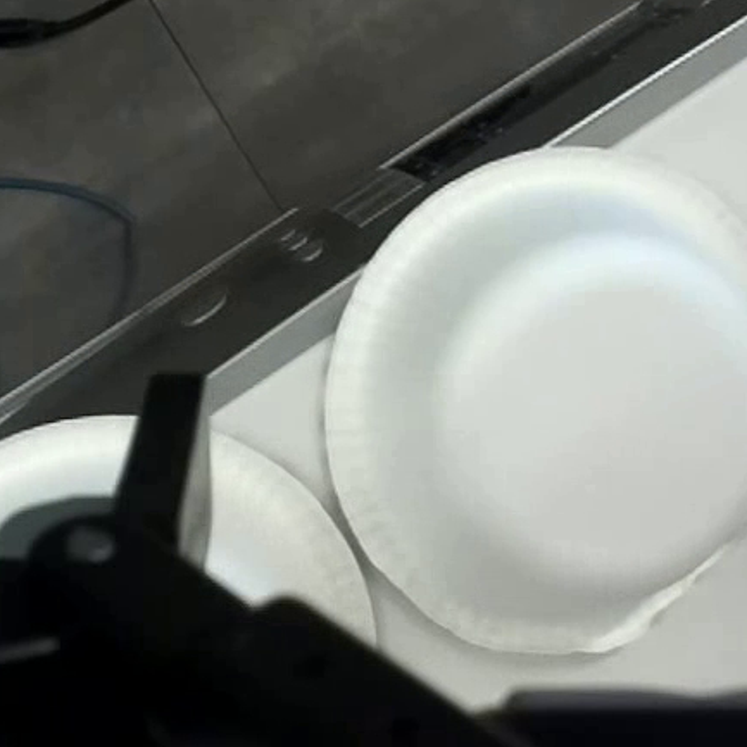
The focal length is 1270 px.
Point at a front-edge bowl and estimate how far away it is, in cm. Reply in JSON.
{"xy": [568, 387], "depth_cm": 34.3}
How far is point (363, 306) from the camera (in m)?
0.362
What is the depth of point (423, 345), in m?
0.347
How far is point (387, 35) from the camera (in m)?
1.182
